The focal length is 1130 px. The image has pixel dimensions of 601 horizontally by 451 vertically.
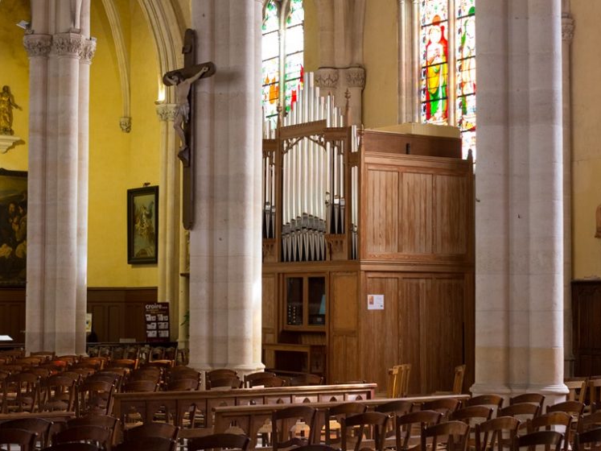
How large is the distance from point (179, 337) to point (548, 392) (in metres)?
21.5

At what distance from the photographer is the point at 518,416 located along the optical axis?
12112mm

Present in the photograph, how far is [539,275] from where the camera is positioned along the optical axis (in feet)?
40.9

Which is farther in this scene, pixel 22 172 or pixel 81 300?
pixel 22 172

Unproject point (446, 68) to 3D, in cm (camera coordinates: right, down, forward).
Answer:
(346, -372, 2685)

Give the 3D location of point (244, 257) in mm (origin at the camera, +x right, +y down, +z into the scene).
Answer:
(-792, 447, 15952)

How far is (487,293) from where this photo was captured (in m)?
12.6

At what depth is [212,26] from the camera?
1637cm

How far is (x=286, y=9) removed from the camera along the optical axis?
32.1 metres

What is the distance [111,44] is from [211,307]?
77.7 ft

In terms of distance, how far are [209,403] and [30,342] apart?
504 inches

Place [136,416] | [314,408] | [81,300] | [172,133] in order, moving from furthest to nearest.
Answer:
[172,133] > [81,300] > [136,416] > [314,408]

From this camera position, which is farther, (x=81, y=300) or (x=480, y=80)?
(x=81, y=300)

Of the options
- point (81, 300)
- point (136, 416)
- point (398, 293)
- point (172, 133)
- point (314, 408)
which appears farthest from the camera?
point (172, 133)

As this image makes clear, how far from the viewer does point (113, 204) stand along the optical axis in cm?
3812

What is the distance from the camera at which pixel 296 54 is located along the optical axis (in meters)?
31.7

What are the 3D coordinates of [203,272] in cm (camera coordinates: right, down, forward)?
(-136, 66, 1599)

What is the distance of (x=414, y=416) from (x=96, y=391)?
555cm

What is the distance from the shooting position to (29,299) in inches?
957

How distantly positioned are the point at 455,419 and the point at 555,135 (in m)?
4.27

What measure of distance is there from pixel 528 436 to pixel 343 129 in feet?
40.9

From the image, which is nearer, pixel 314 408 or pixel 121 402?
pixel 314 408

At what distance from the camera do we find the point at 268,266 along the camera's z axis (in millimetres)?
21093
